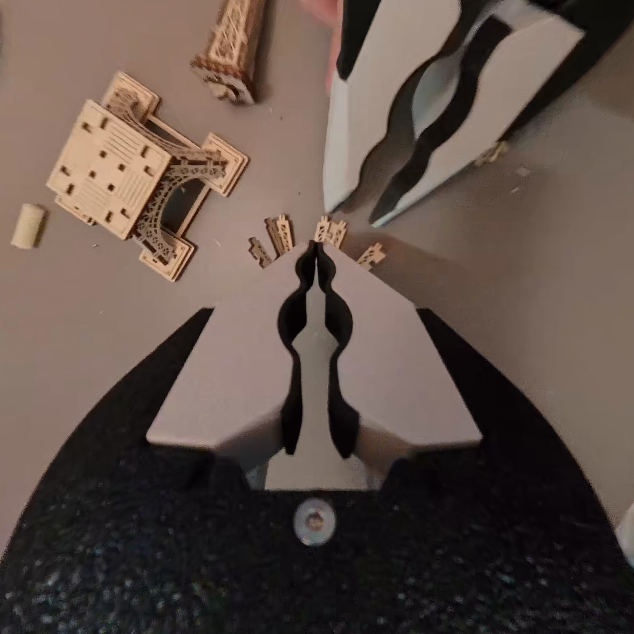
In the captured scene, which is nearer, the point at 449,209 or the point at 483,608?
the point at 483,608

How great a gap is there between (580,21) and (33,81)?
26.1 cm

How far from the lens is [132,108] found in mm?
177

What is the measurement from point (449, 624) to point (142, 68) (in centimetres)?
24.4

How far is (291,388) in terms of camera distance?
7.7 centimetres

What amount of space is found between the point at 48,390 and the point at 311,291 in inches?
7.18

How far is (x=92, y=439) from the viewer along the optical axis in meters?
0.07

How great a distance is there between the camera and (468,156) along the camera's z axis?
13.9cm

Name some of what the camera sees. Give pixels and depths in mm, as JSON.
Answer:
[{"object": "tower spire", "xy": [239, 22], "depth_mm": 152}, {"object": "grey table", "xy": [532, 315], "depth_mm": 194}, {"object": "small pale cylinder", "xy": [29, 232], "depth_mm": 200}]

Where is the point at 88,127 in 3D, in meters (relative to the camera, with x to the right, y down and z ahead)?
(-0.106, -0.089, 0.154)

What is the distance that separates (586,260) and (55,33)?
313mm

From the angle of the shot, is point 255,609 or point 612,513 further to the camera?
point 612,513

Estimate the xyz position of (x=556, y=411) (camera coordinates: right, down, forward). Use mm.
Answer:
(137, 52, 206)

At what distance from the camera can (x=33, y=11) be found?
0.573 ft

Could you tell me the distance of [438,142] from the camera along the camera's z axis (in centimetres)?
13.6

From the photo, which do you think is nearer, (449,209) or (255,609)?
(255,609)

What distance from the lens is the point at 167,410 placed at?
0.236 ft

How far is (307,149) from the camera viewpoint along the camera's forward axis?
0.18 m
